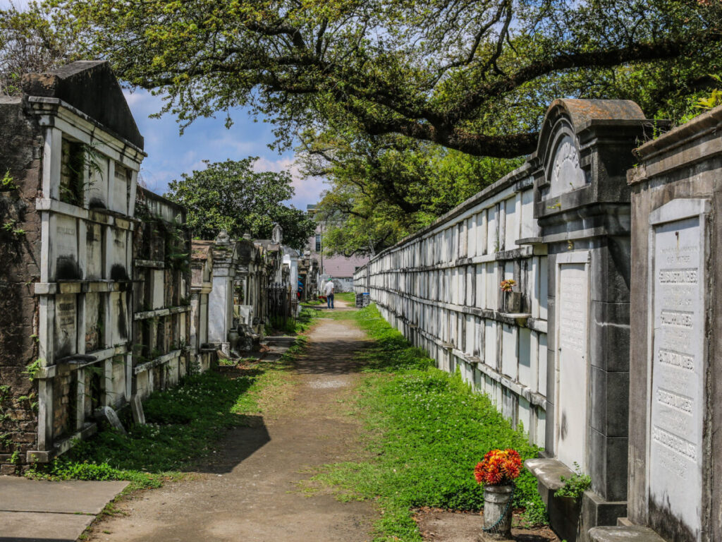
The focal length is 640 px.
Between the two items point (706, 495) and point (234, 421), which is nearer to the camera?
point (706, 495)

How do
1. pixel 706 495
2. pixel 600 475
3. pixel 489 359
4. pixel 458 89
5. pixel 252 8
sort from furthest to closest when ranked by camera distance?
pixel 458 89
pixel 252 8
pixel 489 359
pixel 600 475
pixel 706 495

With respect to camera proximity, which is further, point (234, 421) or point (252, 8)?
point (252, 8)

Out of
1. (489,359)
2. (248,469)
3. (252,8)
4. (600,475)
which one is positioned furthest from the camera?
(252,8)

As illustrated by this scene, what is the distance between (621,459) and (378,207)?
20746 millimetres

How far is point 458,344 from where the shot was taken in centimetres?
1033

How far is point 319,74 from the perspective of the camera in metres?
12.0

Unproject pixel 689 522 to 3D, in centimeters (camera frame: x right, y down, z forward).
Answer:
(165, 126, 319)

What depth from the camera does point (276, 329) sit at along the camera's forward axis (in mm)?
21188

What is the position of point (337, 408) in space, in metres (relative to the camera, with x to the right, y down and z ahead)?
(-0.35, 2.06, 9.54)

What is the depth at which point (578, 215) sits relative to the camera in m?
4.57

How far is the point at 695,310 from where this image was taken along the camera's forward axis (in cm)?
318

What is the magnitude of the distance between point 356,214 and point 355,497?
29906 mm

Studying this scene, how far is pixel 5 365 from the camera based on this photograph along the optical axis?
18.5 feet

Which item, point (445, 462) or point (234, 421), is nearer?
point (445, 462)

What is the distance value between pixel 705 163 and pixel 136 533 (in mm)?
4407

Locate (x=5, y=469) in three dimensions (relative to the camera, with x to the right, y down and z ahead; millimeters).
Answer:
(-3130, 1746, 5594)

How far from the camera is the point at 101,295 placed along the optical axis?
689cm

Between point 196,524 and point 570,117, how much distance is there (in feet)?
13.6

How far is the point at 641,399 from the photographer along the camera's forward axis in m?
3.84

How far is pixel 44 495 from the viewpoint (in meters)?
5.08

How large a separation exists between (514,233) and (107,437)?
489 cm

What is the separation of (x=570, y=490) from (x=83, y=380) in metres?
4.72
